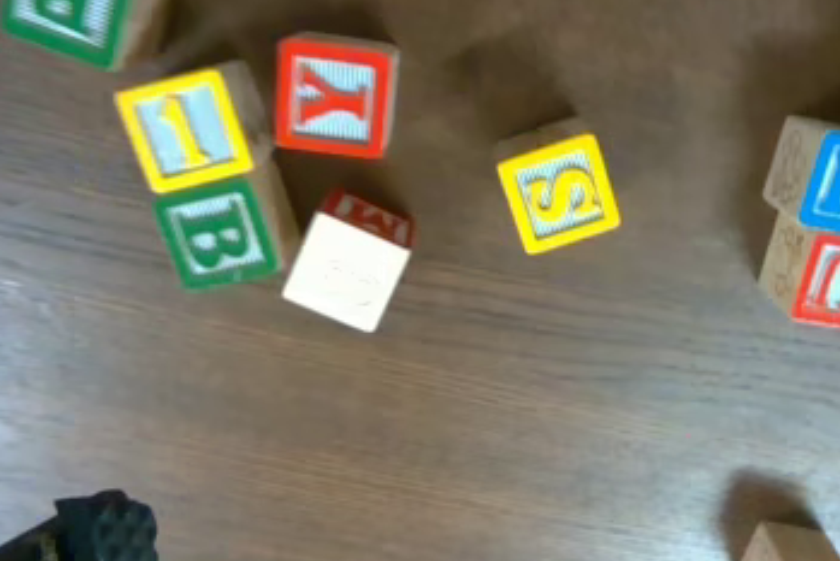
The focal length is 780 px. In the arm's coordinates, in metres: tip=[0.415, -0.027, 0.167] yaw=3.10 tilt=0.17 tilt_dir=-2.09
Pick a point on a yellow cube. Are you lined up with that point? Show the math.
Yellow cube: pixel (554, 181)
Spot straight below the gripper: (495, 196)
Error right in the picture ≈ 0.017 m
Error up in the picture ≈ 0.012 m
Picture right, in the arm's axes = (cos(yaw), sin(yaw)) = (cos(3.10), sin(3.10)) = (-0.999, 0.042)
Picture up, in the arm's axes = (-sin(yaw), cos(yaw)) = (-0.042, -0.999)
Move = error right · picture right + error up · picture up = 0.017 · (-0.999, 0.042) + 0.012 · (-0.042, -0.999) = (-0.017, -0.011) m
Target = tip + move = (0.415, -0.027) + (-0.017, -0.011) = (0.398, -0.038) m
Length of the move = √((-0.017)² + (-0.011)²) = 0.02025 m
Lined up (within 0.02 m)? 0.02025 ≥ 0.02, so no
